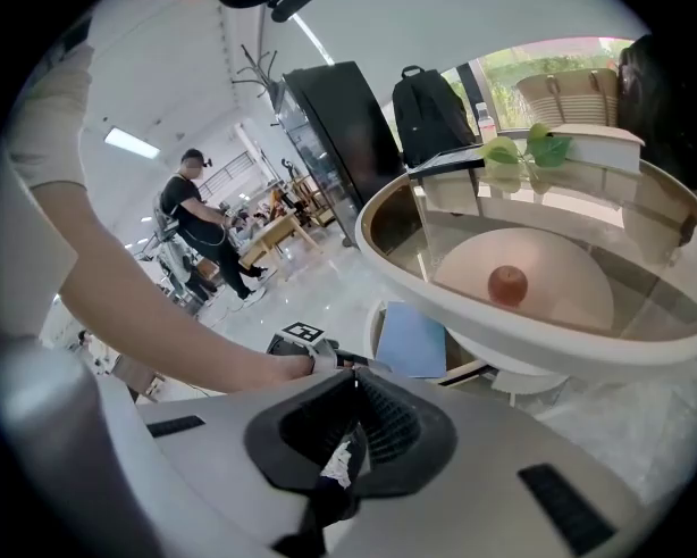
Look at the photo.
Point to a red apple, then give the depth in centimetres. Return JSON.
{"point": [507, 284], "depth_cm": 24.2}

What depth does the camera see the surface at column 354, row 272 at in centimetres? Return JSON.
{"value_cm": 111.4}

